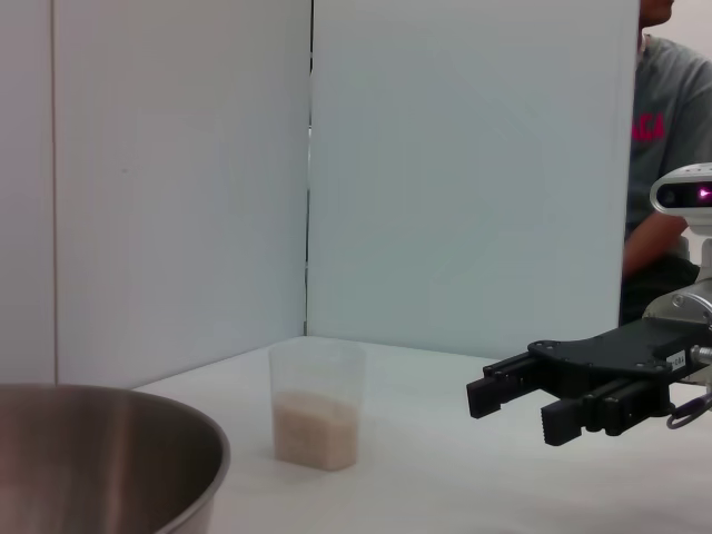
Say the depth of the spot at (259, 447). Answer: 58.9 cm
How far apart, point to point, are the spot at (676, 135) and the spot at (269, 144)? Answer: 74.0 cm
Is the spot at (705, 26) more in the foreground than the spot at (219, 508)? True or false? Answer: false
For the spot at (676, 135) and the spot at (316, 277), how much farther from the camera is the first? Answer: 18.5 cm
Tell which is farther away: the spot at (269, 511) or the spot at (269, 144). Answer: the spot at (269, 144)
